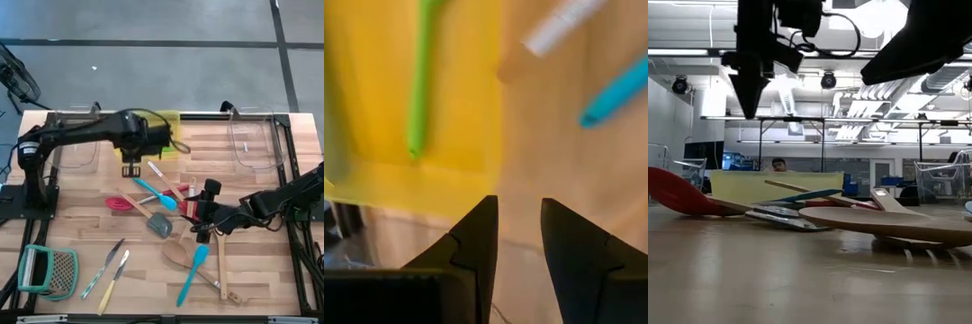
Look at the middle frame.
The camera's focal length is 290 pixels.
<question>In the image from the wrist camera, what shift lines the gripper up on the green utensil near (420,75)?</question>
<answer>left 3.1 inches and up 1.6 inches</answer>
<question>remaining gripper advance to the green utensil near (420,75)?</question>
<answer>6.8 inches</answer>
